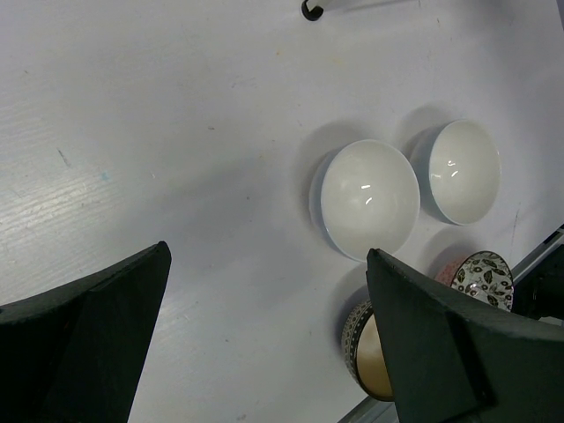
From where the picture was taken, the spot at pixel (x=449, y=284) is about 0.387 metres away.
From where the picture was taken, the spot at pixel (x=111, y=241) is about 0.294 metres away.
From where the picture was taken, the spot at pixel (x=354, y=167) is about 0.375 metres away.
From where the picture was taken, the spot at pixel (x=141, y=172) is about 0.303 metres away.
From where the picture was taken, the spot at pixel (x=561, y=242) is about 0.565 metres away.
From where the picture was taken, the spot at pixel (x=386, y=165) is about 0.353 metres away.
